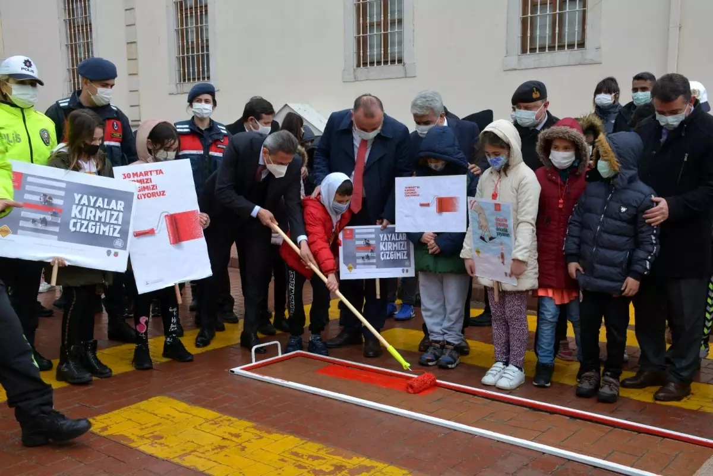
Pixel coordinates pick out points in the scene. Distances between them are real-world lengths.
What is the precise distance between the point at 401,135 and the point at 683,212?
7.53ft

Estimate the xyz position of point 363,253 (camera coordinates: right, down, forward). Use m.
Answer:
(0.06, 0.13, 5.84)

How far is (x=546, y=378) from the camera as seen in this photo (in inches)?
203

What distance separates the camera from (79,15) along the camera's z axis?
17812 millimetres

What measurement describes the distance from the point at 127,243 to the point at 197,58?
1130 cm

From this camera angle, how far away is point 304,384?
5.18 meters

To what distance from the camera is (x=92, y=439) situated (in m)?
4.18

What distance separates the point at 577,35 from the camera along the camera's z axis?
33.9 feet

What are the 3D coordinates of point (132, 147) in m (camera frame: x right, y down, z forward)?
(-2.13, -0.86, 6.70)

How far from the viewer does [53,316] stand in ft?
24.8

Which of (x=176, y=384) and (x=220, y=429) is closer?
(x=220, y=429)

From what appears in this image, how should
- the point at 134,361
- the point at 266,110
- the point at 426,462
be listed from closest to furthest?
the point at 426,462 → the point at 134,361 → the point at 266,110

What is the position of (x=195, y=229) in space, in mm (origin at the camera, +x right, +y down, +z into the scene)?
(-1295, -65, 5652)

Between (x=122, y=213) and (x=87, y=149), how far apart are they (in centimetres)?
51

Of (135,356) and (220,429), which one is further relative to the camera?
(135,356)

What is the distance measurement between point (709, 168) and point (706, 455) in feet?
6.27

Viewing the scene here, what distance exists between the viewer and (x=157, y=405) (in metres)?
4.79

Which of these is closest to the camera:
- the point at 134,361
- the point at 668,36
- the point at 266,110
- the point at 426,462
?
the point at 426,462

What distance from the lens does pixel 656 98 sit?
4.79 meters

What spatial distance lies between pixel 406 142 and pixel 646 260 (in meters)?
2.20

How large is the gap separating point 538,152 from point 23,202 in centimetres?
360

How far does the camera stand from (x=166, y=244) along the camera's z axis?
550 centimetres

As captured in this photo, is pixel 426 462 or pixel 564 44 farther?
pixel 564 44
